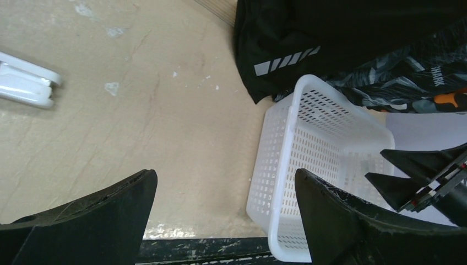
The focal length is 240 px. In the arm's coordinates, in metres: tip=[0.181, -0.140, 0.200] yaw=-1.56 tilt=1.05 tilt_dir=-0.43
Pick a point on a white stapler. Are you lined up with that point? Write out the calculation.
White stapler: at (28, 80)
Where the gripper would land, going straight down: (141, 162)
Gap right in the picture ≈ -0.112 m
Gap up in the picture ≈ 0.080 m
Picture right, in the arm's axes = (cos(yaw), sin(yaw)) = (cos(-1.56), sin(-1.56)) = (0.011, -1.000)
Picture up, in the arm's axes = (-sin(yaw), cos(yaw)) = (1.000, 0.011)
Move = gap right × picture right + gap up × picture up = -0.112 × (0.011, -1.000) + 0.080 × (1.000, 0.011) = (0.079, 0.113) m
Goal = tip + move = (0.181, -0.140) + (0.079, 0.113) = (0.260, -0.027) m
Length of the move = √(0.079² + 0.113²) = 0.138 m
Lined up (within 0.02 m)? 0.138 ≥ 0.02, so no
